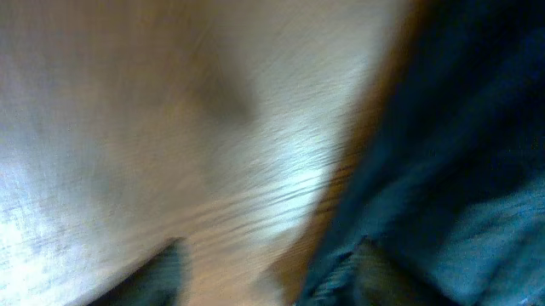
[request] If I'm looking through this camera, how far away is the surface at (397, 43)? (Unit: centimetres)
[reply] 9.5 cm or so.
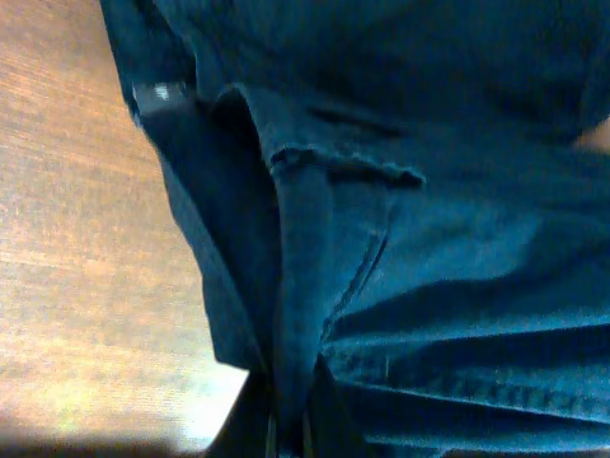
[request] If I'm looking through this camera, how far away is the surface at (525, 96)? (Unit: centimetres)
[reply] 37.5 cm or so.
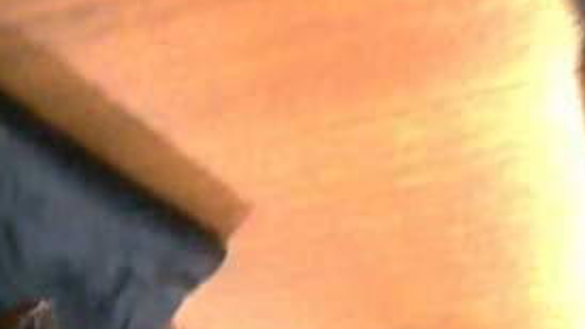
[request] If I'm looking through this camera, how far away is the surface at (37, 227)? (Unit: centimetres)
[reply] 31.3 cm or so.
